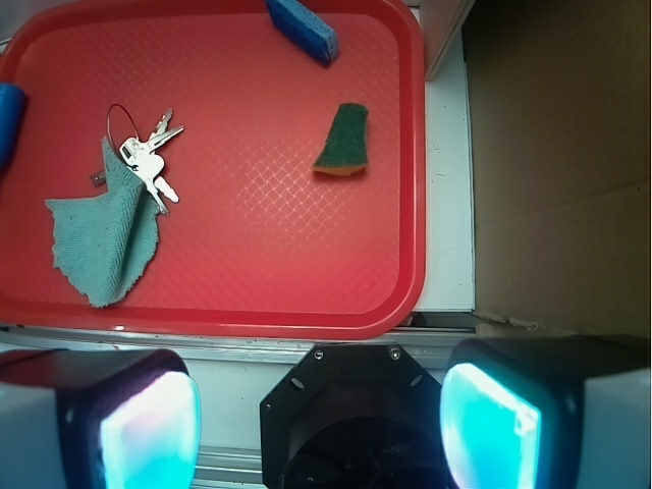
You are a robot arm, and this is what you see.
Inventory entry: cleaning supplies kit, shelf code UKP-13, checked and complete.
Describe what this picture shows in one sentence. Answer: A gripper with glowing fingertips is seen near a red tray holding a bunch of keys, a teal cloth, a green sponge piece and some blue items, with a brown panel to the right.
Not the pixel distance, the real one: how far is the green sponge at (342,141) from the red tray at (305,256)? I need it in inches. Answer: 3.8in
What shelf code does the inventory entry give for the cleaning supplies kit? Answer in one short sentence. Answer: The shelf code is UKP-13.
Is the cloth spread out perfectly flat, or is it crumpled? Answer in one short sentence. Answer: The cloth is somewhat crumpled.
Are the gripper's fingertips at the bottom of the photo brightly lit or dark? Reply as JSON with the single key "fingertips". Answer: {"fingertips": "brightly lit"}
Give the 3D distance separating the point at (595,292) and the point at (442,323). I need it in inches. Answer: 5.1in
